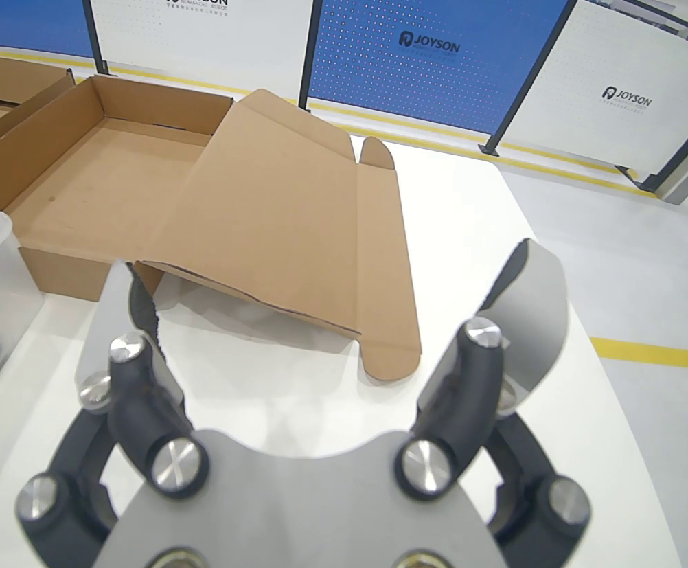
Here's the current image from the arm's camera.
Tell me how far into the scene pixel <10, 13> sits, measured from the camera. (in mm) 1638 millimetres, roughly.
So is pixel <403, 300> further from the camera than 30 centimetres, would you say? Yes.
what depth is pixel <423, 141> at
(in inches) Close to 92.5 inches.
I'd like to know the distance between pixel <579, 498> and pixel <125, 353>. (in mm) I get 102 millimetres.
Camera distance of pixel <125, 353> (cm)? Its depth is about 7.6 centimetres.
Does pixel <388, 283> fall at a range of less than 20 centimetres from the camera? No.
